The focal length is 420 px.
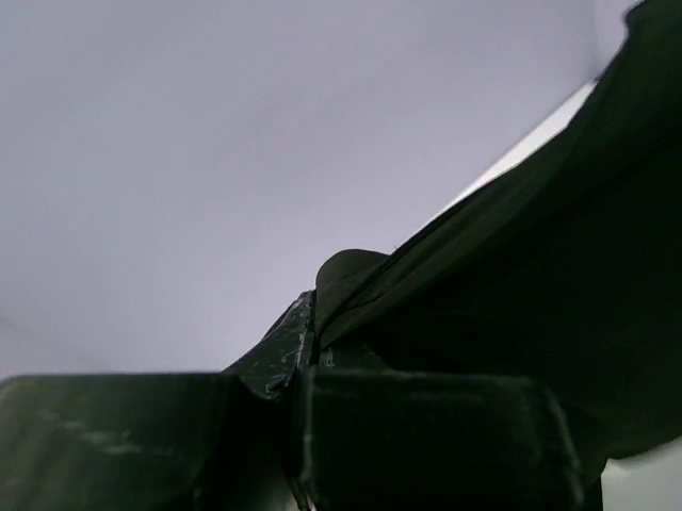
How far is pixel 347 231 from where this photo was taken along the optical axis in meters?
0.843

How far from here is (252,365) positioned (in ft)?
0.275

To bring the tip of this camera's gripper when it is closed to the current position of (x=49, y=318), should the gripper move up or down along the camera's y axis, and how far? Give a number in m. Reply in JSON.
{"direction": "down", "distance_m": 0.077}

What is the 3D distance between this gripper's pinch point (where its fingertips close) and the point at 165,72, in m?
0.552

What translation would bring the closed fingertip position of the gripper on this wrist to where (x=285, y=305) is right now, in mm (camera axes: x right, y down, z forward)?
(-108, 76, 705)

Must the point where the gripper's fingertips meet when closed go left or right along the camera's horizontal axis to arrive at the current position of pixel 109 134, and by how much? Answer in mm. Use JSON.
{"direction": "left", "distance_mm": 313}

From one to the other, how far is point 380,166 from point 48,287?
59.5cm

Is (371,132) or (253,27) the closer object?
(253,27)

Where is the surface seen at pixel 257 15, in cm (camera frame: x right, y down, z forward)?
(-11.9, -34.7, 58.9)

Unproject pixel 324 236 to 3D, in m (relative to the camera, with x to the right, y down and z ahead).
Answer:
(-0.032, -0.044, 0.822)

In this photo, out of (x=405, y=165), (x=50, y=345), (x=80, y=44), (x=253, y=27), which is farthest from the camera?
(x=405, y=165)

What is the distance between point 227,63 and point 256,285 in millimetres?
390

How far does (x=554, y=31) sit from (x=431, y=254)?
95.4 centimetres

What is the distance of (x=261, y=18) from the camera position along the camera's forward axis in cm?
59.3

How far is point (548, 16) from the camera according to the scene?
32.46 inches

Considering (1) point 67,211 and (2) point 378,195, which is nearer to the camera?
(1) point 67,211

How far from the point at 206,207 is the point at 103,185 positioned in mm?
150

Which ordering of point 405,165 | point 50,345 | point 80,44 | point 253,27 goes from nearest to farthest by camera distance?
1. point 80,44
2. point 253,27
3. point 50,345
4. point 405,165

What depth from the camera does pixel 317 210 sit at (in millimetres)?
787

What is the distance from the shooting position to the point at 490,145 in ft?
3.000

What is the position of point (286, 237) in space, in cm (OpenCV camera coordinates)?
(-10.2, -4.0, 78.3)

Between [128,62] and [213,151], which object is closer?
[128,62]

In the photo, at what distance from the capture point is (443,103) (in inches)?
31.76

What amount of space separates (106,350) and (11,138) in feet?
1.210

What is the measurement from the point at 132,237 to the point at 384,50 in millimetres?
514

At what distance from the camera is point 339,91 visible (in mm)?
699

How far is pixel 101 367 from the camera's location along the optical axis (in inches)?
28.80
